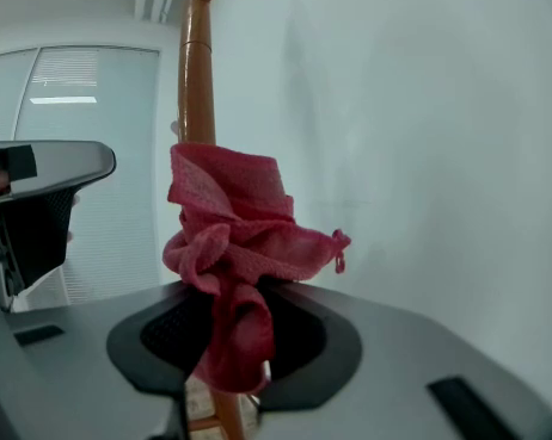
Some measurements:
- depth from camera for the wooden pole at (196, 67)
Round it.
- Roughly 10 cm.
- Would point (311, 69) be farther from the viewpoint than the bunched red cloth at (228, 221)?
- Yes
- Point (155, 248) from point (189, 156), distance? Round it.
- Somewhere around 124 cm.
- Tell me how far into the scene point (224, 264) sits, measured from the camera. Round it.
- It's roughly 9 cm from the lens.
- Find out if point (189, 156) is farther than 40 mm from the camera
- Yes
